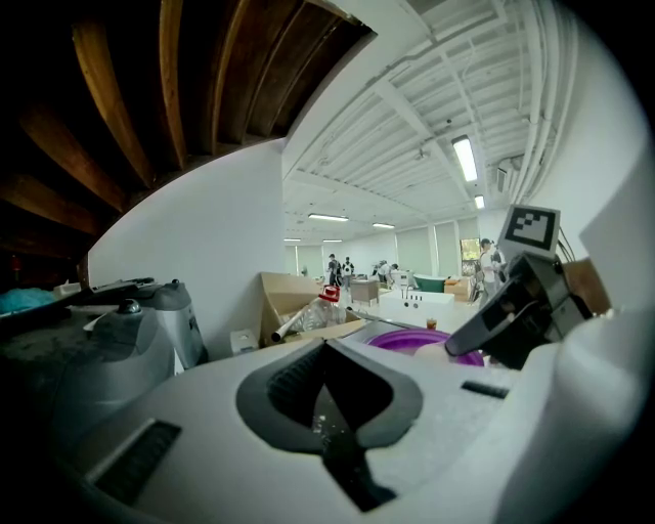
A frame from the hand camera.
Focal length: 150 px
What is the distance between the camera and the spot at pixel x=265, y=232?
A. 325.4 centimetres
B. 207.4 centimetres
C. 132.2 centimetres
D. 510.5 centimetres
C
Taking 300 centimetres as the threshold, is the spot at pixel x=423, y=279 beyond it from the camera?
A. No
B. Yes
B
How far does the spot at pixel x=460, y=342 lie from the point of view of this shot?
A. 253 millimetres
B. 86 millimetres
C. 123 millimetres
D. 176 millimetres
C
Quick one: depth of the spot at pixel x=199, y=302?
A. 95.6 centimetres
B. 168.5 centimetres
A
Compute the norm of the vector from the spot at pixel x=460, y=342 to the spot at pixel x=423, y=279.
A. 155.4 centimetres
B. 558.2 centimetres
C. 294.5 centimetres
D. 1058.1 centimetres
B
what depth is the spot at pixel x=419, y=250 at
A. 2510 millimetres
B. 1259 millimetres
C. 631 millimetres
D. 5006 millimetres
D
